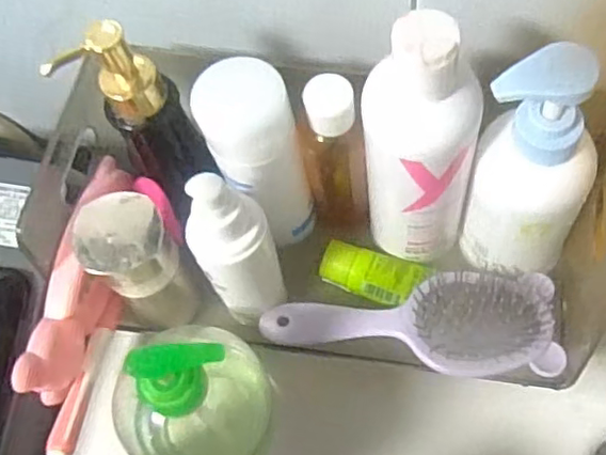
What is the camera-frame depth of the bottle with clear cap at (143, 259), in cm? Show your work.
Opposite edges: (97, 197), (171, 327)
Actual size parallel to the image plane ≈ 9.0 cm
Size in the image = sqrt((171 - 97)^2 + (327 - 197)^2) = 150 px
Focal length ≈ 670 px
Depth = focal length * actual size / size in the image = 670 * 9.0 / 150 = 40.2 cm
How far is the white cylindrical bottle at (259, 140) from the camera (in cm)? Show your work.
Opposite edges: (220, 60), (306, 236)
Actual size parallel to the image plane ≈ 11.8 cm
Size in the image = sqrt((306 - 220)^2 + (236 - 60)^2) = 196 px
Depth = focal length * actual size / size in the image = 670 * 11.8 / 196 = 40.3 cm
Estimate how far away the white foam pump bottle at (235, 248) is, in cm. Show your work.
Opposite edges: (195, 174), (270, 309)
Actual size parallel to the image plane ≈ 8.7 cm
Size in the image = sqrt((270 - 195)^2 + (309 - 174)^2) = 154 px
Depth = focal length * actual size / size in the image = 670 * 8.7 / 154 = 37.9 cm
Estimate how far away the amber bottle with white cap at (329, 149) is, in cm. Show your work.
Opposite edges: (320, 74), (345, 226)
Actual size parallel to the image plane ≈ 9.6 cm
Size in the image = sqrt((345 - 320)^2 + (226 - 74)^2) = 154 px
Depth = focal length * actual size / size in the image = 670 * 9.6 / 154 = 41.8 cm
